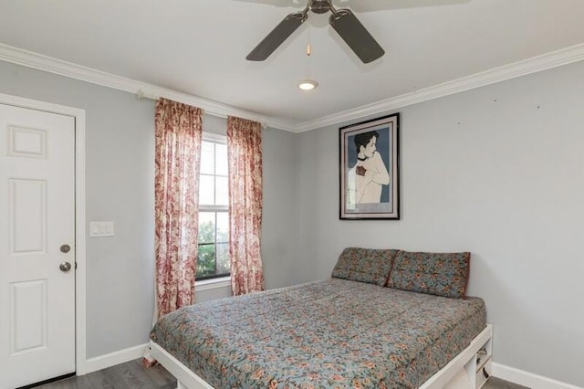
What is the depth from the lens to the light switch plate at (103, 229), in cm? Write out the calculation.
Edges: (89, 228), (115, 228)
Actual size across the view ≈ 22.4 cm
Size in the image = 115 − 89 = 26 px
Focal length ≈ 330 px
Depth = focal length × actual size ÷ size in the image = 330 × 22.4 ÷ 26 = 284.3 cm
